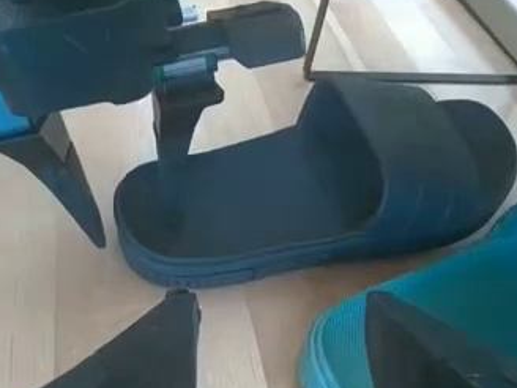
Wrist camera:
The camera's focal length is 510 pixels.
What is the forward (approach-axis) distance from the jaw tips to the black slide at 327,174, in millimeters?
188 mm
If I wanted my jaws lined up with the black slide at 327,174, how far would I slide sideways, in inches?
1.5 in right
